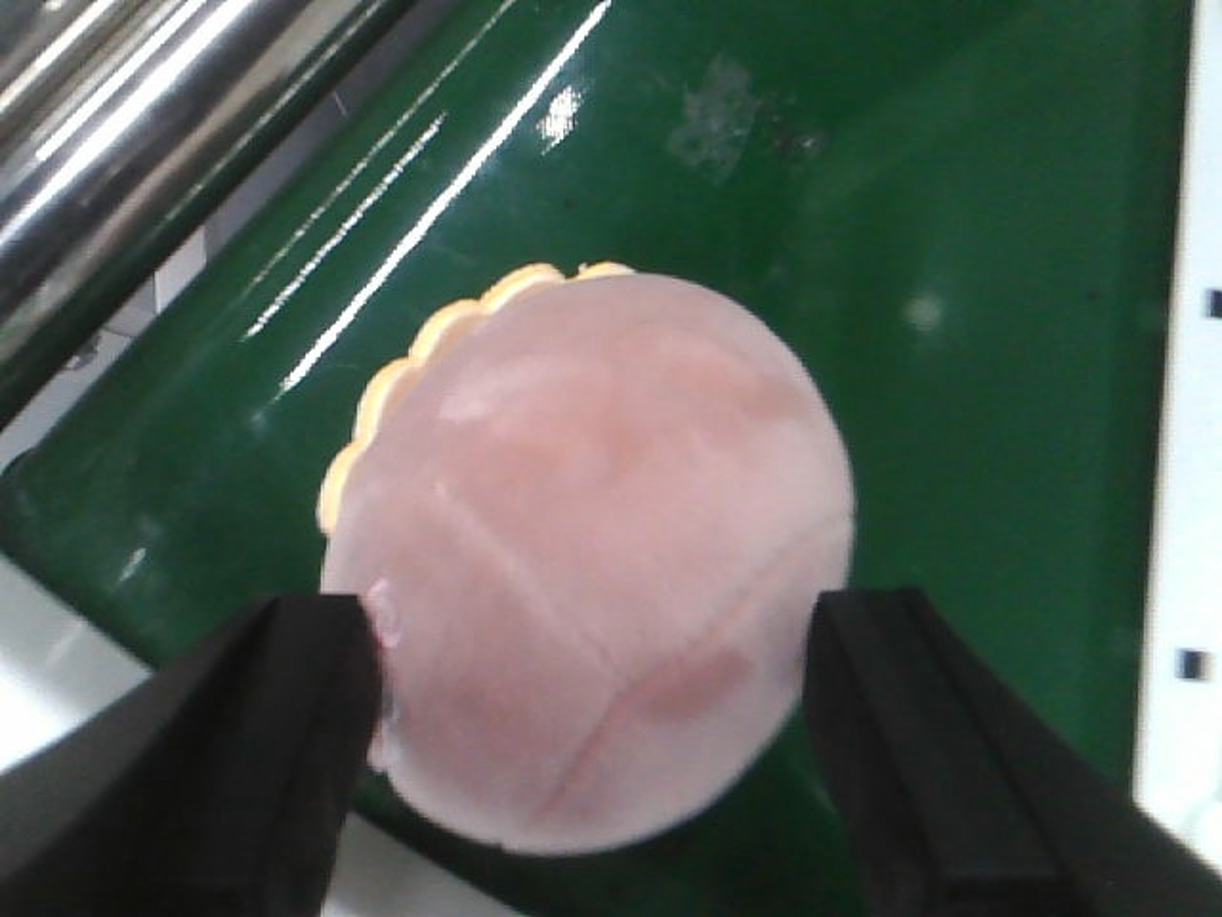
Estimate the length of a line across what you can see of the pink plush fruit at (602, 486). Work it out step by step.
Real size ~ 7.9 cm
Edges: (465, 836), (683, 281)
Size in the image = sqrt((683 - 465)**2 + (836 - 281)**2) = 596 px
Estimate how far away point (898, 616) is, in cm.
10.2
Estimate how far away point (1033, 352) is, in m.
0.250
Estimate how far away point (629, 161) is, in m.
0.245
